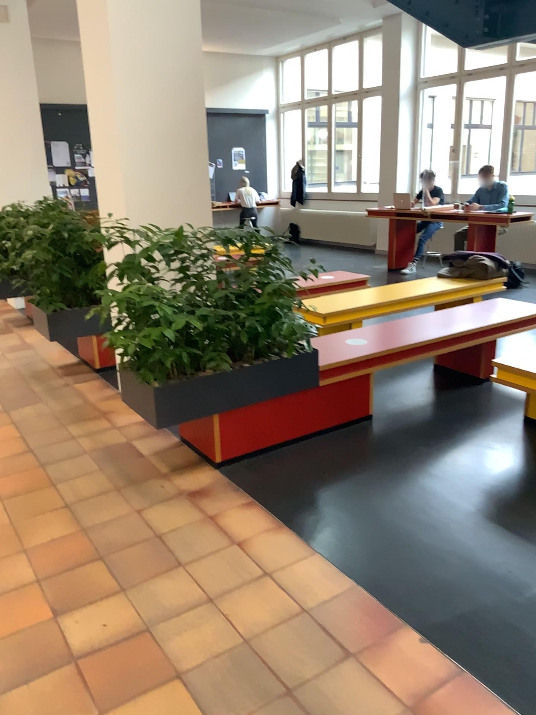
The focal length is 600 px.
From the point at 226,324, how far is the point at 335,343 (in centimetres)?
92

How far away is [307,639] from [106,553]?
936 millimetres

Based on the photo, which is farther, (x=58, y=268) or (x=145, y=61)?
(x=58, y=268)

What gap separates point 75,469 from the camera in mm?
3166

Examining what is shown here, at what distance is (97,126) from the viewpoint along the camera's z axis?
363cm

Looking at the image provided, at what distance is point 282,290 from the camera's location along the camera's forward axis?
3107 millimetres

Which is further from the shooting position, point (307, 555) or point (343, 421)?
point (343, 421)

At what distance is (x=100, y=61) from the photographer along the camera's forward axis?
348 centimetres

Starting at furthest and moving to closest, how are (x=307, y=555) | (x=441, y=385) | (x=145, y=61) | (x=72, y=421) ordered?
(x=441, y=385), (x=72, y=421), (x=145, y=61), (x=307, y=555)

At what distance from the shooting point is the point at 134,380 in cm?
292

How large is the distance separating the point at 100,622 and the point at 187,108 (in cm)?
287

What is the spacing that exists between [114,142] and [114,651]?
2822mm

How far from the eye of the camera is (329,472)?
3.08 meters

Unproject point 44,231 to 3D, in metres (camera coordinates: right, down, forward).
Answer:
(-1.65, -0.88, 4.43)

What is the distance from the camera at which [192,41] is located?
141 inches

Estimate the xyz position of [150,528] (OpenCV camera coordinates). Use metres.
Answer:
(-0.51, 0.78, 2.62)

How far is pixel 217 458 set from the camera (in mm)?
3209

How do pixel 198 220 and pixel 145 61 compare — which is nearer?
pixel 145 61

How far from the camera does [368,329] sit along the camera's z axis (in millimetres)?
4008

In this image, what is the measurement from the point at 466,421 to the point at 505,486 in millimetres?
786

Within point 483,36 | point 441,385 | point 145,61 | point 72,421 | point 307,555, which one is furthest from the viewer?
point 441,385

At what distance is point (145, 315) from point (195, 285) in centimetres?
31

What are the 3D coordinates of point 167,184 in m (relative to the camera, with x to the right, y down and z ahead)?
(-0.61, -1.02, 3.66)
